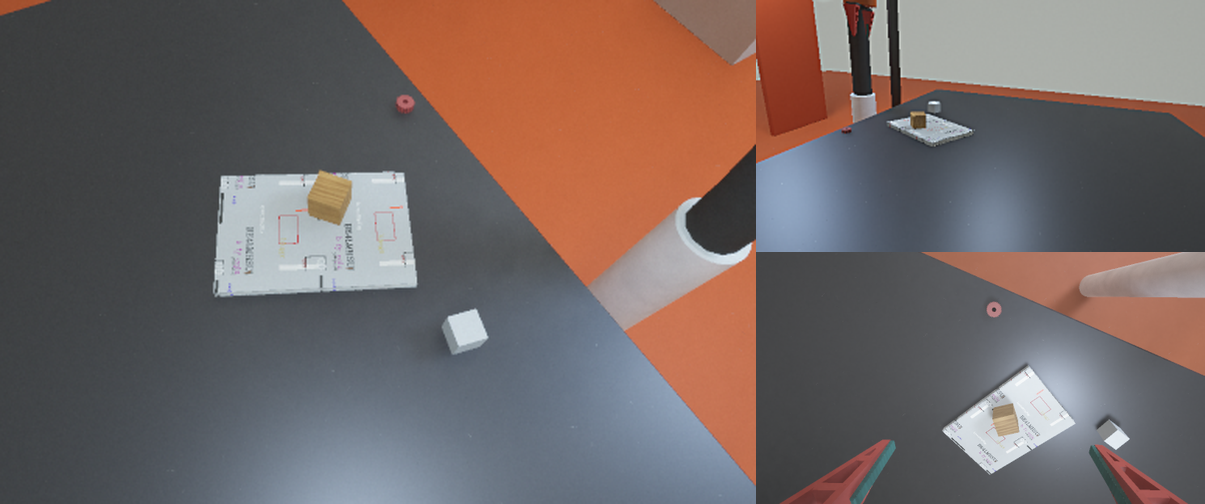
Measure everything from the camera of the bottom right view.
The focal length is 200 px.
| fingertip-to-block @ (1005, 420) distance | 0.233 metres |
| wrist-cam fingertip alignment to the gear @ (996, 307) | right: 0.003 metres, up: 0.053 metres |
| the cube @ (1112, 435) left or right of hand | right |
